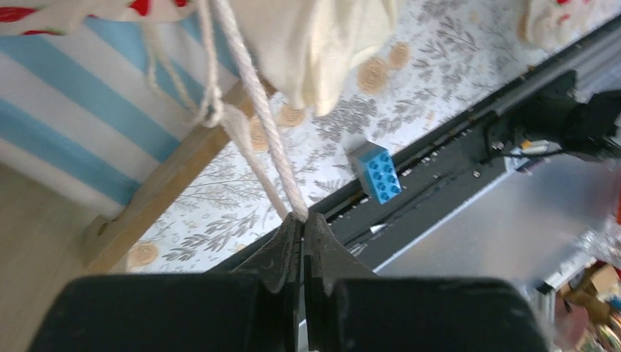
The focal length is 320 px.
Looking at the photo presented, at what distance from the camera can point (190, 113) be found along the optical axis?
0.711 feet

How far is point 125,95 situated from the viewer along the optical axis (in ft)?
0.645

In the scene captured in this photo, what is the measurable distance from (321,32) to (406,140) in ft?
0.921

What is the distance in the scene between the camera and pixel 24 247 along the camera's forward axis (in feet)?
0.576

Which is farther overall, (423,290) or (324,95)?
(324,95)

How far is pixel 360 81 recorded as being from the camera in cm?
36.1

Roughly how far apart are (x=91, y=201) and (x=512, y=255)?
716 mm

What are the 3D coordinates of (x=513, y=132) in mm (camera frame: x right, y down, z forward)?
(315, -73, 487)

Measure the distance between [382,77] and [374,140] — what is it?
0.250 feet

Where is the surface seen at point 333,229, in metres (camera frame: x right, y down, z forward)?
(0.029, 0.066, 0.421)

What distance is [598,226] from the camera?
29.90 inches

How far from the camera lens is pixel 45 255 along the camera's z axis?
0.182 m

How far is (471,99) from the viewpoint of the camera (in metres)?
0.443

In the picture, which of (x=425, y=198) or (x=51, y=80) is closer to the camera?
(x=51, y=80)

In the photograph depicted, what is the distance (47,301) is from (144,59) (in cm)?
14.7

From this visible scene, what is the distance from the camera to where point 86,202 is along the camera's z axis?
0.649 ft

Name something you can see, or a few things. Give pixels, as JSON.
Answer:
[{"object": "twisted white cord", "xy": [256, 96]}]
